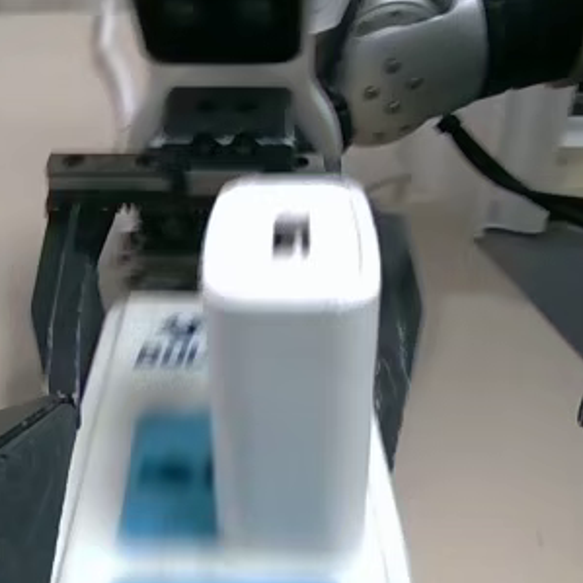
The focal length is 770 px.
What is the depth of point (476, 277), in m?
0.280
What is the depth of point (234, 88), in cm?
20.3
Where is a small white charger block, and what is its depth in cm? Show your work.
Position in the image: (289, 361)
Edge pixels: (207, 365), (375, 365)
Size in the image = 375 - 207 = 168 px
Physical size ≈ 2.5 cm
Distance = focal length * physical size / size in the image = 770 * 2.5 / 168 = 11.5 cm
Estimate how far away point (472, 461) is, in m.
0.193
